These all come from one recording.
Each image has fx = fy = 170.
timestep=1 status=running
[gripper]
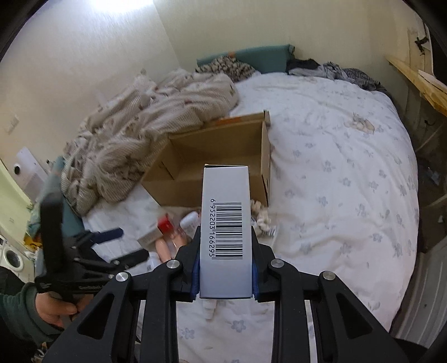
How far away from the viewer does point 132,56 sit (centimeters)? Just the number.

113.1

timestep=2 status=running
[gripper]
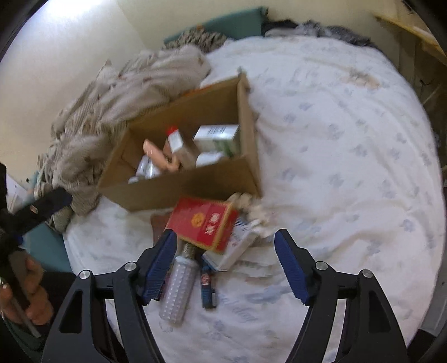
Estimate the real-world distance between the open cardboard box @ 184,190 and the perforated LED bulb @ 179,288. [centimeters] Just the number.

13.3

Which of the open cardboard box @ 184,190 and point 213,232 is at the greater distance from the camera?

open cardboard box @ 184,190

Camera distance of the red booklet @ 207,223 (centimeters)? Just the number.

18.5

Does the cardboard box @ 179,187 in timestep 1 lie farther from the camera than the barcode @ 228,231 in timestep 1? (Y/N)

Y.

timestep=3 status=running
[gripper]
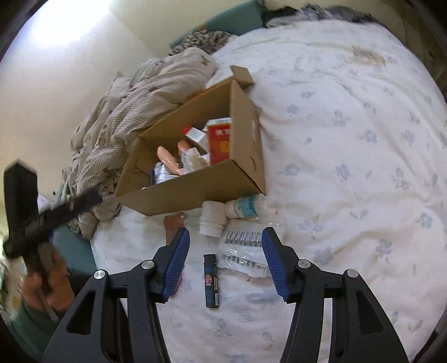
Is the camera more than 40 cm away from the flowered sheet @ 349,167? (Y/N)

N.

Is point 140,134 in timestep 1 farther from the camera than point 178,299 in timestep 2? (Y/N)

Y.

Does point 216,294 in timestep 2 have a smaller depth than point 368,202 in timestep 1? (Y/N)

Y.

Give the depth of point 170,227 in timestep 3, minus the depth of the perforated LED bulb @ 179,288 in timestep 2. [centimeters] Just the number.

11.6

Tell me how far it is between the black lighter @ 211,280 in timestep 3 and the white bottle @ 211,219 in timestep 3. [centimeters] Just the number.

8.6

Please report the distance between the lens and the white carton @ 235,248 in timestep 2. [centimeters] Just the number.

18.1

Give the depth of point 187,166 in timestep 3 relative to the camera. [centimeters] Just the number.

30.1

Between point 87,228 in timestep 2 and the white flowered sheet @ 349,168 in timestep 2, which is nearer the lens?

white flowered sheet @ 349,168 in timestep 2

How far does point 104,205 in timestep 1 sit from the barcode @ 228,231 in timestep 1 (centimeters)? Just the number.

62.0

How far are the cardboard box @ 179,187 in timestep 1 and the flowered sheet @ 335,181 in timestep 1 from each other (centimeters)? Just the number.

33.9

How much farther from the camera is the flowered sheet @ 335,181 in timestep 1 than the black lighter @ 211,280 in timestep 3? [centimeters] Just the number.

11.8

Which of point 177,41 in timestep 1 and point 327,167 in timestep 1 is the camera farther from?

point 177,41 in timestep 1

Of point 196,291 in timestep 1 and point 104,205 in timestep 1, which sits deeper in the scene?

point 104,205 in timestep 1

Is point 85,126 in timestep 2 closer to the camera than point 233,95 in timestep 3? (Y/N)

N.

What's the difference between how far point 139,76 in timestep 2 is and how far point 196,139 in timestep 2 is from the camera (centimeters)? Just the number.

11.1

